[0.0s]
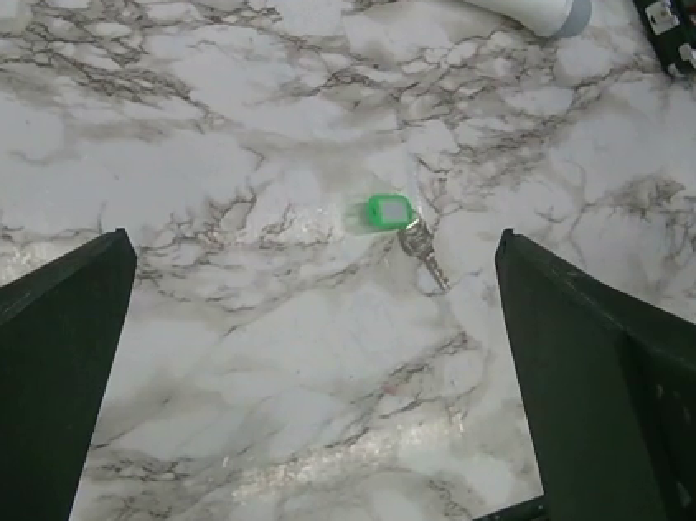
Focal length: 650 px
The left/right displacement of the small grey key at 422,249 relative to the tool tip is 0.064 m to the right.
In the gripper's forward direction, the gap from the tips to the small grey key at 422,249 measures 0.166 m.
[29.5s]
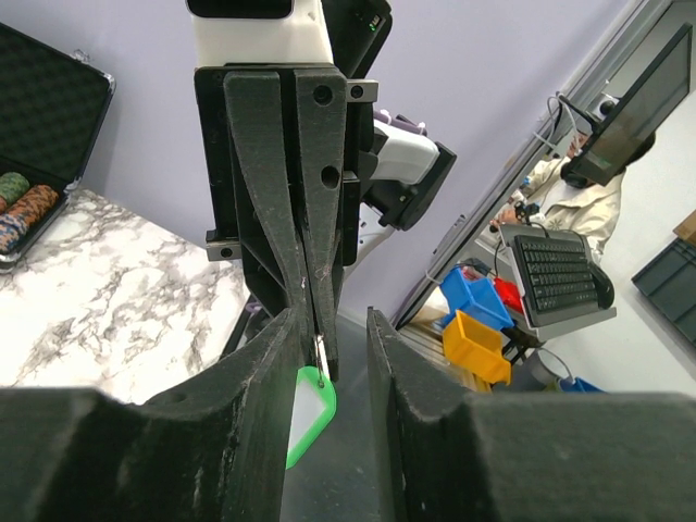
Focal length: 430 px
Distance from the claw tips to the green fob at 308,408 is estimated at 0.034 m.
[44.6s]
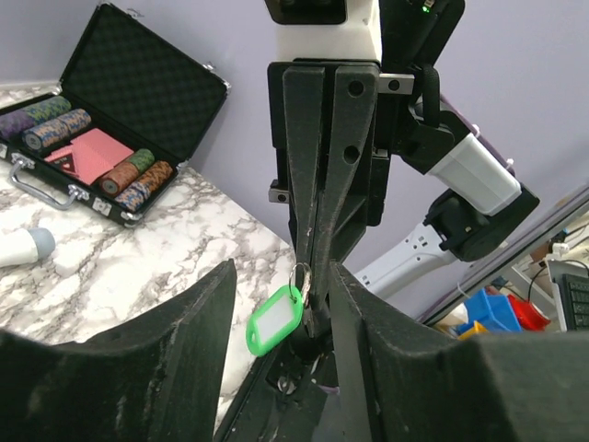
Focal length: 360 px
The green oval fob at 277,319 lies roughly 0.032 m from the fingertips.
